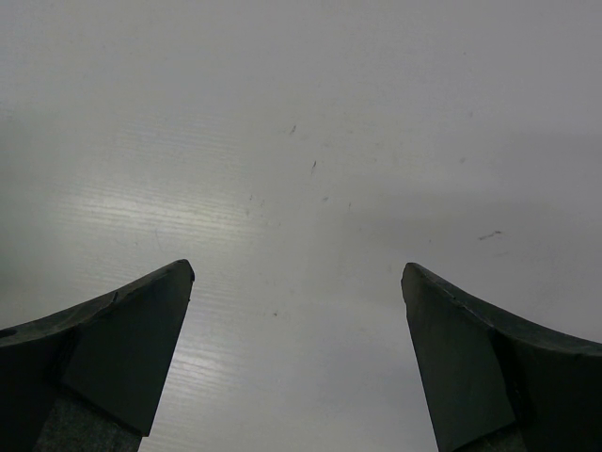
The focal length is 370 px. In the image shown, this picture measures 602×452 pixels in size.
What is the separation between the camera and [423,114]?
0.999 ft

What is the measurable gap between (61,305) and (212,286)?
0.415 feet

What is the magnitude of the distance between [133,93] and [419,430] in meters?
0.36

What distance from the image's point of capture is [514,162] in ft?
0.97

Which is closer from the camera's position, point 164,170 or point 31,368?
point 31,368

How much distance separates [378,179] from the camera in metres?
0.30

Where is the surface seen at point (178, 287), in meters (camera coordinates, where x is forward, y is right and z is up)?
(0.137, -0.049, -0.024)

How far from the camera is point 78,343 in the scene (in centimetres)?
7.9

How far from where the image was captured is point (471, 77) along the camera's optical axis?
306 millimetres

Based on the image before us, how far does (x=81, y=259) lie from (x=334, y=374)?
0.23m

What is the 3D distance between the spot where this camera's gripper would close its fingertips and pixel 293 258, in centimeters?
14.5

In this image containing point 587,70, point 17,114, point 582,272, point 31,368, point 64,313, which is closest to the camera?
point 31,368

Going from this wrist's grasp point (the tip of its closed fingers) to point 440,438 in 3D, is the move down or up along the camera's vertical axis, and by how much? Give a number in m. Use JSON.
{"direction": "down", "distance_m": 0.044}

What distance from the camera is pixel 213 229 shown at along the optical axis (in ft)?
0.99

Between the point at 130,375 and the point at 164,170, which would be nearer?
the point at 130,375

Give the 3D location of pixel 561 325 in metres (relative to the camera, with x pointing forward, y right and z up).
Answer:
(0.276, 0.190, -0.076)

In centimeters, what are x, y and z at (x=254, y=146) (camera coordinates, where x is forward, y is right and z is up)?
(30.9, -4.5, 6.5)

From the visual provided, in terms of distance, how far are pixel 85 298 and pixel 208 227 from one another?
4.57 inches

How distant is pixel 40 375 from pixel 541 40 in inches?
15.29

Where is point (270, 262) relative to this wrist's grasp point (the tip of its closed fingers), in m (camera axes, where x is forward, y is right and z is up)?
(0.145, -0.025, -0.012)

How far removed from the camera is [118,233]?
0.30m

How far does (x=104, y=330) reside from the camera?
0.293 feet

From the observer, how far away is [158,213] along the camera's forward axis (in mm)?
306

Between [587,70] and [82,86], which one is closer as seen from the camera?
[587,70]

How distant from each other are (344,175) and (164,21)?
0.22m

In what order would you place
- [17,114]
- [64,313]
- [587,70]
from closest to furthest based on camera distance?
[64,313] → [587,70] → [17,114]

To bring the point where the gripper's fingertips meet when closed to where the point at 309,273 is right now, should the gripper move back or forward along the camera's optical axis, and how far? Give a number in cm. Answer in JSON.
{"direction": "forward", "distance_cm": 14.2}
